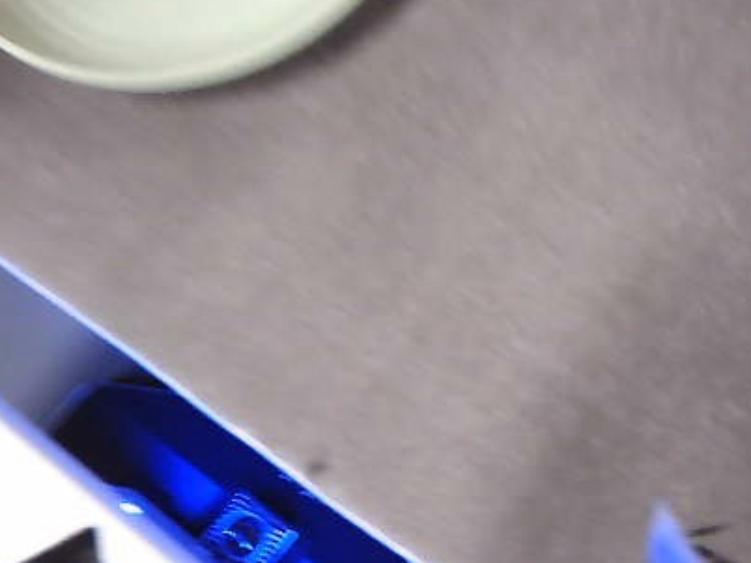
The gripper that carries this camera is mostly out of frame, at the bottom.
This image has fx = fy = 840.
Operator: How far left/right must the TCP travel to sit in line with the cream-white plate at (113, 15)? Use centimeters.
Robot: 10.1 cm to the left
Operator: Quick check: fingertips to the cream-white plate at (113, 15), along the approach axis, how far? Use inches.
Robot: Approximately 9.0 in
